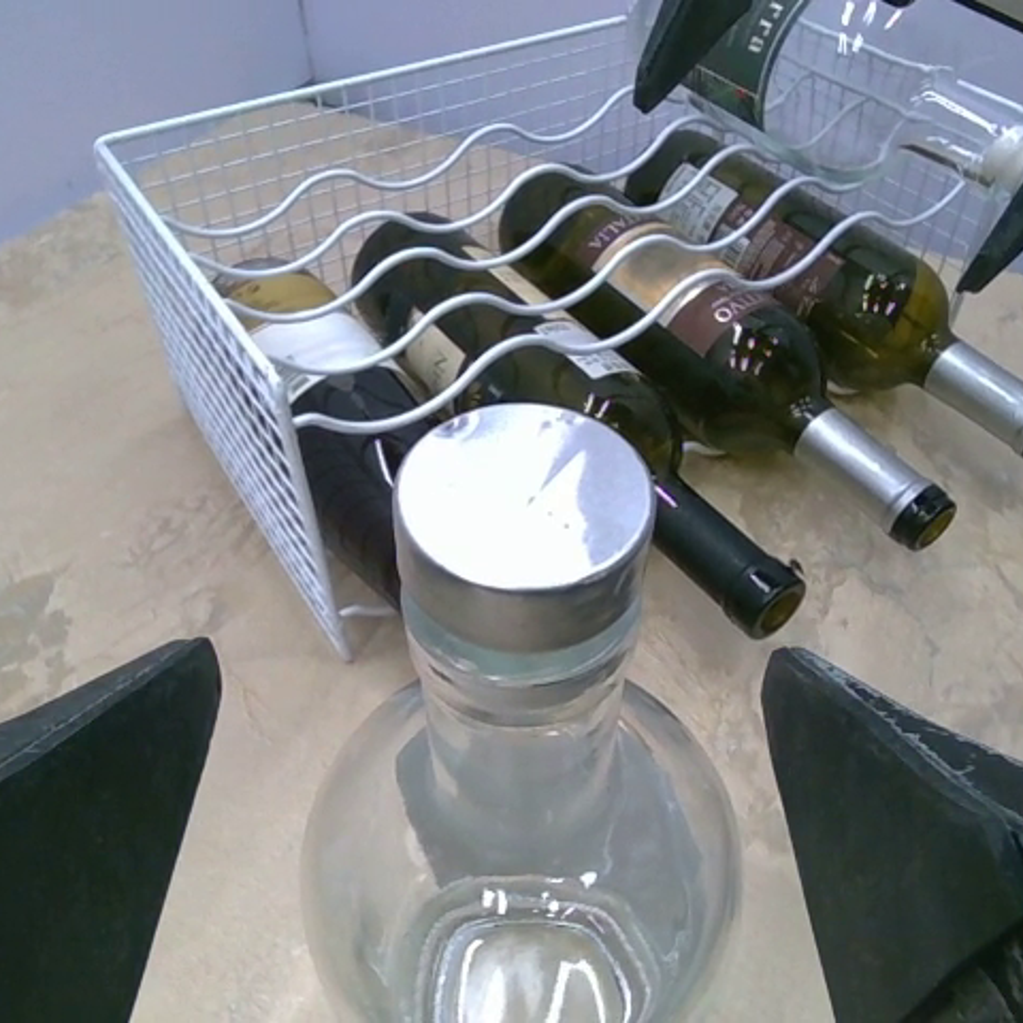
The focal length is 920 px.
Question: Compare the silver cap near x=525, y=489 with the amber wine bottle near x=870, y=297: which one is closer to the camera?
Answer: silver cap

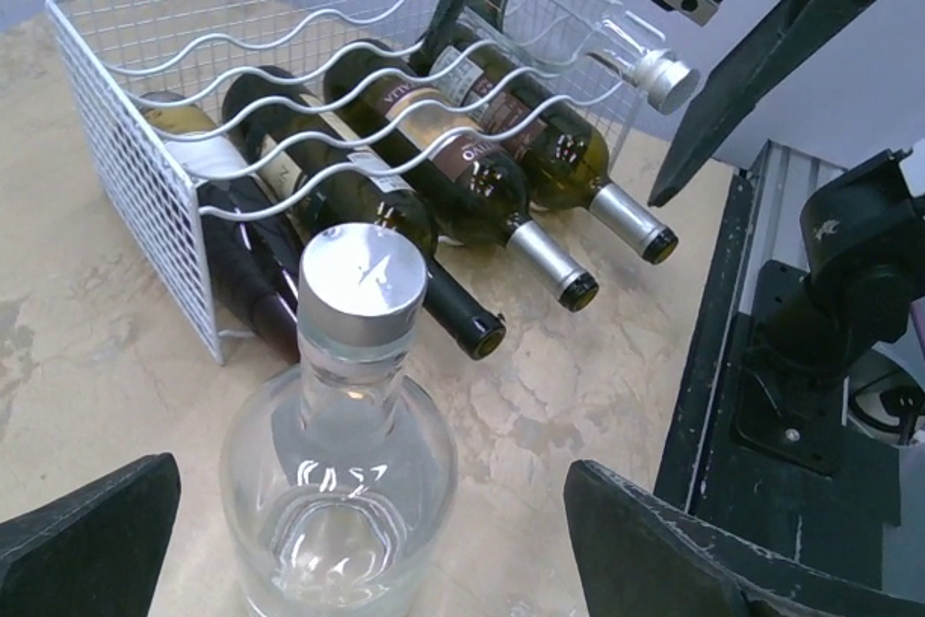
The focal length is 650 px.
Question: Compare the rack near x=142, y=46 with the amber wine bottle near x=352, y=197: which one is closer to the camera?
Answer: amber wine bottle

